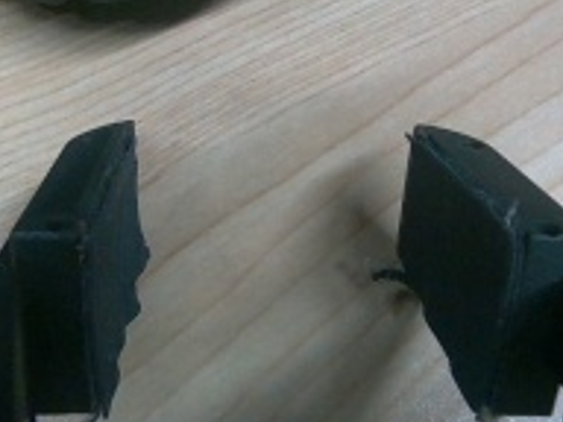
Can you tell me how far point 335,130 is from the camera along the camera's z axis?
0.122 metres

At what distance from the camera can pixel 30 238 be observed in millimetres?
66

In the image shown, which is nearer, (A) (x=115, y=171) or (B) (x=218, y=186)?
(A) (x=115, y=171)

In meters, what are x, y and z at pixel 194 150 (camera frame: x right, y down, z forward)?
(-0.016, -0.011, 0.117)

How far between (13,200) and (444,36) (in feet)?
0.304

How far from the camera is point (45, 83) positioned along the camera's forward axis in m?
0.120

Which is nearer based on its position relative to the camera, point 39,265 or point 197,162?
point 39,265

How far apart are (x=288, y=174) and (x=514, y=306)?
5.2 cm

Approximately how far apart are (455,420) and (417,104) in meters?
0.058

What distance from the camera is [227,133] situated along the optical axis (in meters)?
0.120

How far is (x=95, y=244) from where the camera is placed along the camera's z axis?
7.0 cm

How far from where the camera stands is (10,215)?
0.353 ft

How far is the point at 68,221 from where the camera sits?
0.068 metres

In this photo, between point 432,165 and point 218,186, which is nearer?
point 432,165

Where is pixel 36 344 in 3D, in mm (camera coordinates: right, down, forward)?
(-27, 15, 70)

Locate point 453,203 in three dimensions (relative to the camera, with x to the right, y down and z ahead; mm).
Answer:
(21, -1, 83)

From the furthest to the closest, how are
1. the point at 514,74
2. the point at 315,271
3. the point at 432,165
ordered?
the point at 514,74 → the point at 315,271 → the point at 432,165

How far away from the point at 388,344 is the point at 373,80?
5.2 centimetres

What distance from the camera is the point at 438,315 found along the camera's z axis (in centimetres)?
8.9

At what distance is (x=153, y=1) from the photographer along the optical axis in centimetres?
13.1

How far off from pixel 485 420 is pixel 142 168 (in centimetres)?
6.8

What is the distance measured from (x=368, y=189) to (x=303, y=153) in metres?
0.013

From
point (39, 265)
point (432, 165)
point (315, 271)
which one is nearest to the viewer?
point (39, 265)
